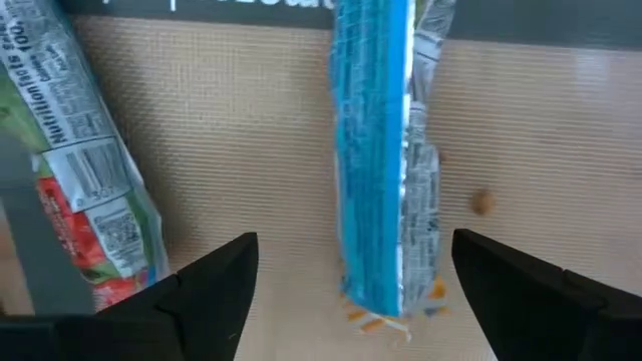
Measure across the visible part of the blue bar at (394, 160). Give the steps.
Physical span ≈ 2.9 cm
Edge pixels: (335, 158), (439, 162)
Apparent span = √((439 - 335)² + (162 - 158)²) = 104 px
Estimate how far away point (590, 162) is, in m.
0.111
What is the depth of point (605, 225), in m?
0.118
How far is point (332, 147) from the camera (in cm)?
11.1
